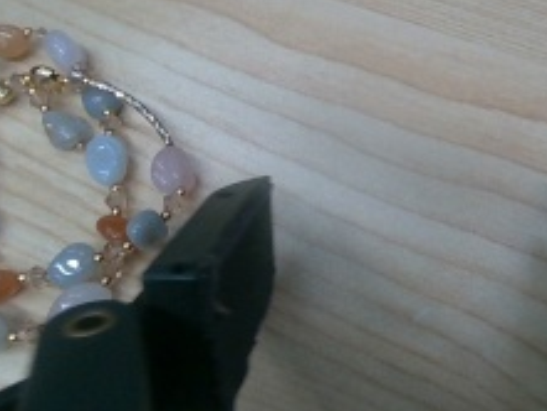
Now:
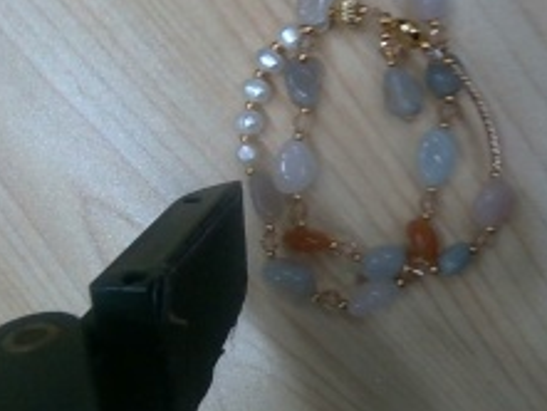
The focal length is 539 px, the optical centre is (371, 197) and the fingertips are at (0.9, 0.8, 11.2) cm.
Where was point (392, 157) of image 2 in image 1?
[78, 185]
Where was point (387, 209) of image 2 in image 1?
[83, 228]
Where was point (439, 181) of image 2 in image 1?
[119, 179]
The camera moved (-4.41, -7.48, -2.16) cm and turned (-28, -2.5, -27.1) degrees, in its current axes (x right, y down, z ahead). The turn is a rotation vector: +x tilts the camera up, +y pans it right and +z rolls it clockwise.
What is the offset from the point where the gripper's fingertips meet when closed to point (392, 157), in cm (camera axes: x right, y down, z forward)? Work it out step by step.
Match in image 1: (78, 185)
Lens distortion: small
Without the rotation = (78, 185) rotated by (28, 2.5, 27.1) degrees = (162, -256)
Disparity in y = -256 - 157 = -413 px
Pixels from centre = -256 - 197 = -453 px
Depth = (focal length * move down - pixels from centre * move ahead) / disparity = (539 * (-7.48) - (-453) * (-2.16)) / (-413) = (-4031.72 - 978.48) / (-413) = -5010.2 / (-413) = 12.1 cm
Right of the camera = (x - centre x) * depth / focal length = (392 - 371) * 12.1 / 539 = 0.5 cm
Down from the camera = (y - centre y) * depth / focal length = (157 - 197) * 12.1 / 539 = -0.9 cm
Offset = (right, down, depth) - fingertips = (0.5, -0.9, 12.1) - (0.9, 0.8, 11.2) = (-0.4, -1.7, 0.9) cm
Between the fingers? maybe
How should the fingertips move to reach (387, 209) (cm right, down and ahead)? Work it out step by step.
Match in image 1: (83, 228)
Lens distortion: small
Without the rotation = (83, 228) rotated by (28, 2.5, 27.1) degrees = (155, -196)
Disparity in y = -196 - 209 = -405 px
Pixels from centre = -196 - 197 = -393 px
Depth = (focal length * move down - pixels from centre * move ahead) / disparity = (539 * (-7.48) - (-393) * (-2.16)) / (-405) = (-4031.72 - 848.88) / (-405) = -4880.6 / (-405) = 12.1 cm
Right of the camera = (x - centre x) * depth / focal length = (387 - 371) * 12.1 / 539 = 0.4 cm
Down from the camera = (y - centre y) * depth / focal length = (209 - 197) * 12.1 / 539 = 0.3 cm
Offset = (right, down, depth) - fingertips = (0.4, 0.3, 12.1) - (0.9, 0.8, 11.2) = (-0.5, -0.5, 0.9) cm
Between the fingers? maybe
